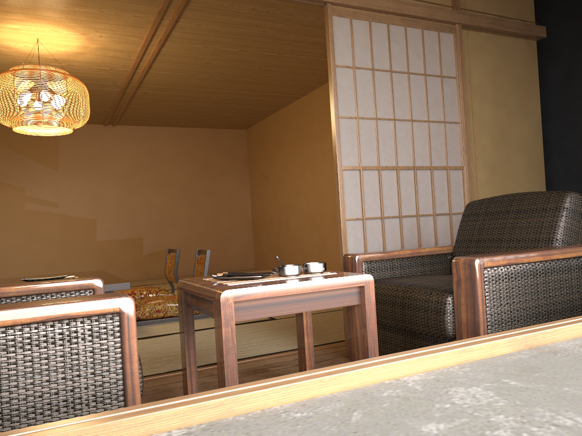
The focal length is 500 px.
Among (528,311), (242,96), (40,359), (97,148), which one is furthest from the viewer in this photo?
(97,148)

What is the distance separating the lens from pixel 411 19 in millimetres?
3139

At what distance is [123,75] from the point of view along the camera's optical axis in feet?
18.4

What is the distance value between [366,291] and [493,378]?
785mm

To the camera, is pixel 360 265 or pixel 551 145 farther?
pixel 551 145

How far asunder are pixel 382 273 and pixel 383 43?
2588mm

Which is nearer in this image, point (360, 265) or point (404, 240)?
point (360, 265)

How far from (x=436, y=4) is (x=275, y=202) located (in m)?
4.98

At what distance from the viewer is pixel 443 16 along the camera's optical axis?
3.21 meters

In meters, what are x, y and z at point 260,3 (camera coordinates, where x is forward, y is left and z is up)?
(4.05, 0.25, 1.81)

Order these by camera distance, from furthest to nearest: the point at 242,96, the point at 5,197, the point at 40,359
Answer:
the point at 5,197 → the point at 242,96 → the point at 40,359

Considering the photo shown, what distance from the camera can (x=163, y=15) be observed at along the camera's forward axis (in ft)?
13.7

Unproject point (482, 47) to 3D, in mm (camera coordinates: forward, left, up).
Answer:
(3457, -1312, 1241)

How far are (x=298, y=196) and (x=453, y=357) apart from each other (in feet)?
20.7

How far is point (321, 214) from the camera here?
6.70m

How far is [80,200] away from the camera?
7.76m

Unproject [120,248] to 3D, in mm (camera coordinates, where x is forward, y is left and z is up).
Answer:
(7992, 2709, -331)

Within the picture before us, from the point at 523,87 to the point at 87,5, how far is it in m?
3.34

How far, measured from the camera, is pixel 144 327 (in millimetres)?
3786

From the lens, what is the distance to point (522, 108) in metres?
3.61

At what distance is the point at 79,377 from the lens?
1.17 meters

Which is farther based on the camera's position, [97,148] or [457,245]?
[97,148]

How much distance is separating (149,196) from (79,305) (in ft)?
24.0
